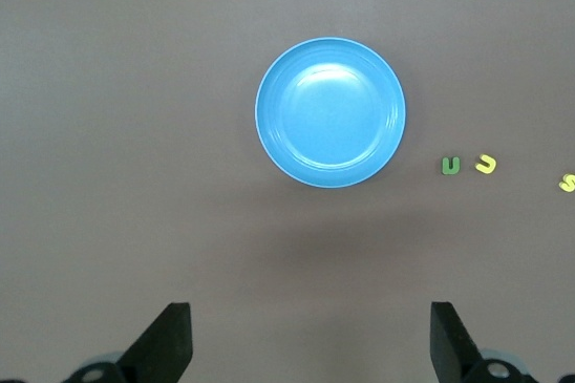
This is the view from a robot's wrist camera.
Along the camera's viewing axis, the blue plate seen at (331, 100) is 55.0 centimeters out.
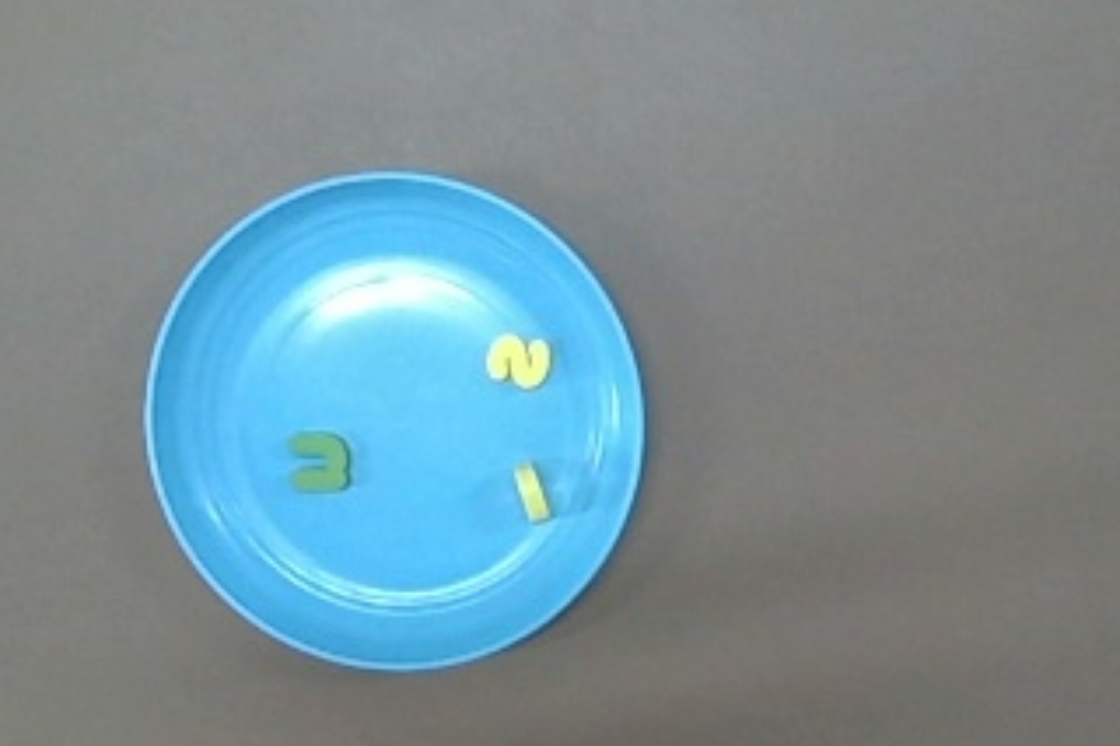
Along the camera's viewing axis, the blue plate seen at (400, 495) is 55.9 centimeters out.
